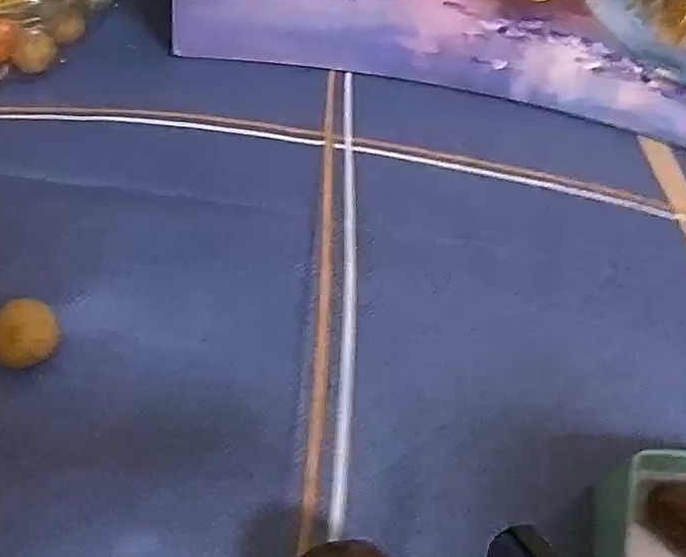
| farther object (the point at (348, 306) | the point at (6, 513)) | The point at (348, 306) |
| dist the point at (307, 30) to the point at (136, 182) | 136mm |
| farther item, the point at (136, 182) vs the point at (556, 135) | The point at (556, 135) |
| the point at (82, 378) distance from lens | 204mm |
